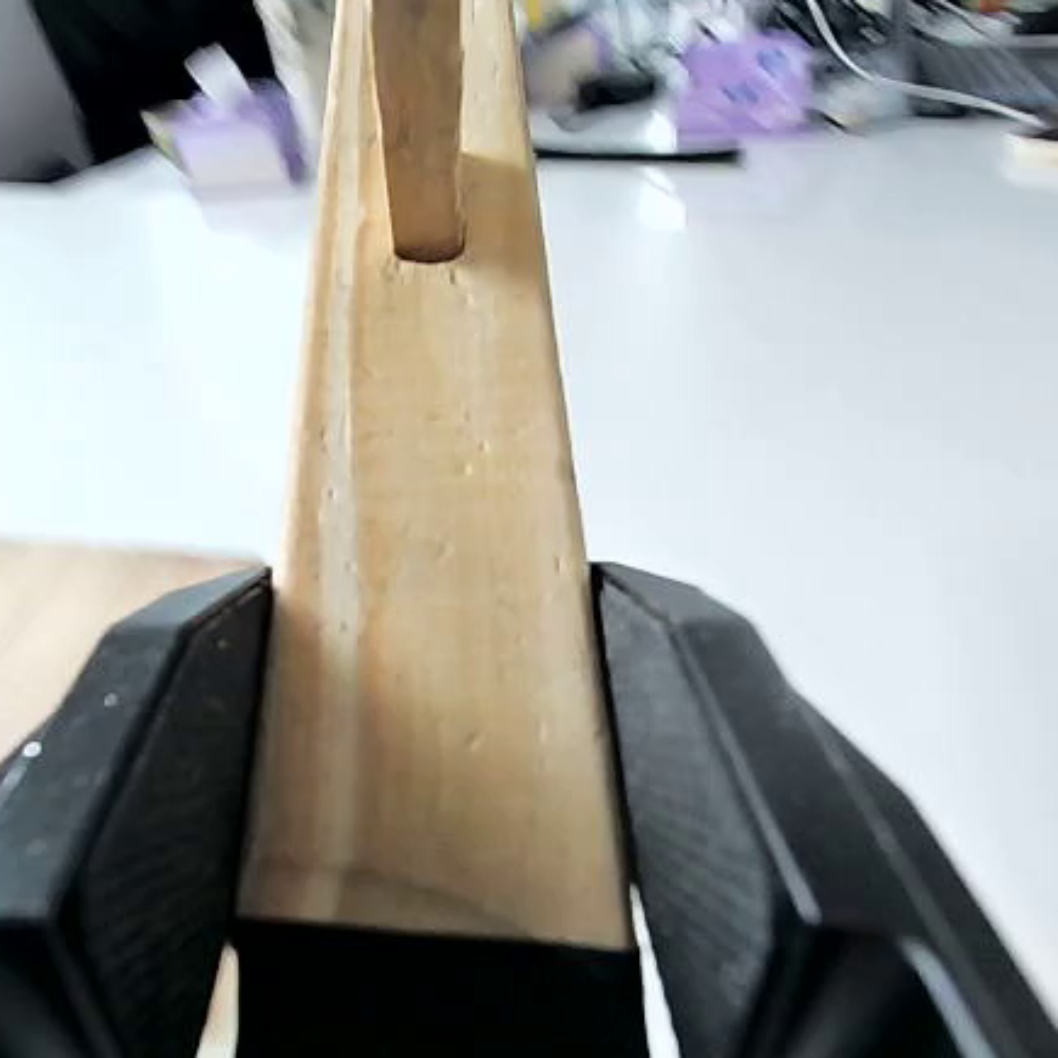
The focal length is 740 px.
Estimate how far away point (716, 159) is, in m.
0.532
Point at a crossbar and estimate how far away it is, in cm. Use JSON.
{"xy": [419, 62], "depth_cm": 9.6}
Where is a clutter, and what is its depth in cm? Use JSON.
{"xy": [743, 74], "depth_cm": 58.9}
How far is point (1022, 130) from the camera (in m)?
0.499
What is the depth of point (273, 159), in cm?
60.4
